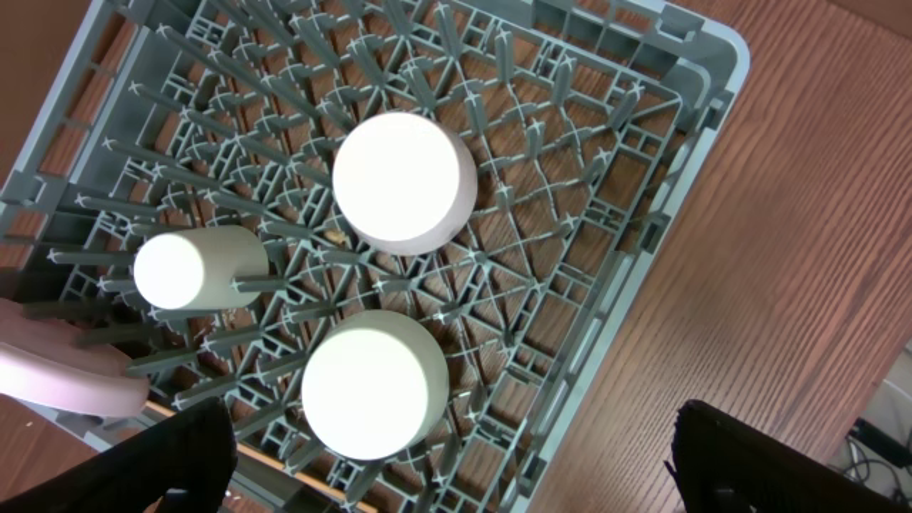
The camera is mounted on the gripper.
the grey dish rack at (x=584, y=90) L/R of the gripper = right
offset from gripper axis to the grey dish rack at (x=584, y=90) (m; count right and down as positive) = [0.12, -0.03]
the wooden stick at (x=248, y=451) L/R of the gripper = left
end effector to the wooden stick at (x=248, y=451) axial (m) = 0.23
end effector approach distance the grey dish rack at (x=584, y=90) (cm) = 37
